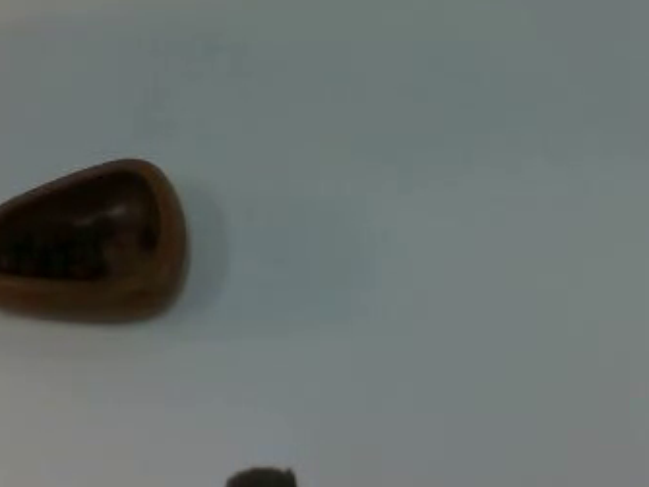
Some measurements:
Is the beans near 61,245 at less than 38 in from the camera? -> yes
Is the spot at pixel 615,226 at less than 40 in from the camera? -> yes
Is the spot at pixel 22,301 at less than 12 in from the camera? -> no
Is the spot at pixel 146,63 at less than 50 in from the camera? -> yes
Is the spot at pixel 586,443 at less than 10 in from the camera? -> no
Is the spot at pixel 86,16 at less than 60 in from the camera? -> yes
